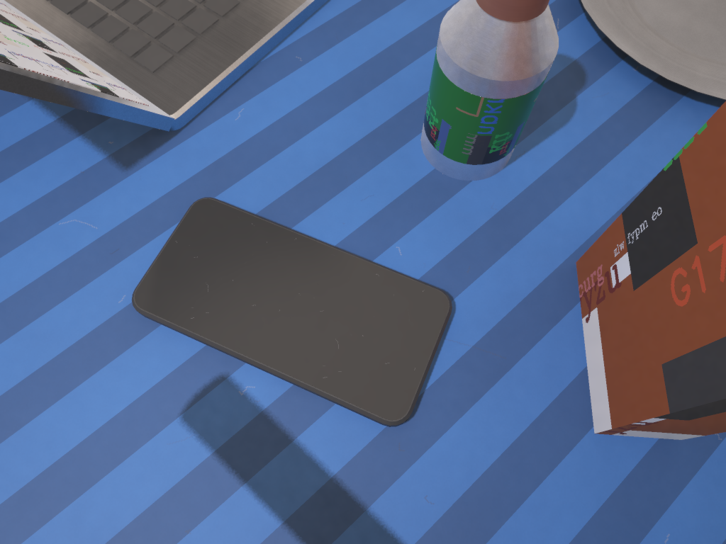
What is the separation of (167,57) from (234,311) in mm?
164

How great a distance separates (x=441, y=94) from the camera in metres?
0.242

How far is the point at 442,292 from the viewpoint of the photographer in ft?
0.815

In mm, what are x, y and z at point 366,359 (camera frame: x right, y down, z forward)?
(2, 40, 235)

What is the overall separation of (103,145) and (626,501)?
31.8 cm

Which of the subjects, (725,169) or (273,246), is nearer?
(725,169)

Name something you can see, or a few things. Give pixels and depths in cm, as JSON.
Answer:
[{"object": "phone", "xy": [297, 309], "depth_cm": 24.4}]

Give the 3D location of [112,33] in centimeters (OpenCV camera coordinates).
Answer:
(-15.0, -14.3, 30.8)

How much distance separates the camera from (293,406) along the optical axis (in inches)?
9.23

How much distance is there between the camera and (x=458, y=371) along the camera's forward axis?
24.1cm

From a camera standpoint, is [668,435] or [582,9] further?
[582,9]

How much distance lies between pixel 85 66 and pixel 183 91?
0.050 metres

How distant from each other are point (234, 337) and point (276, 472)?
6.3cm

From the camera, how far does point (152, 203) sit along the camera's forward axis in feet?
0.907

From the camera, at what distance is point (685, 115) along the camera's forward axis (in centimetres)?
30.4

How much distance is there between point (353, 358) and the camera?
0.235 metres

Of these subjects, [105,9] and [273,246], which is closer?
[273,246]

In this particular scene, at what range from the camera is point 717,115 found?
0.523ft
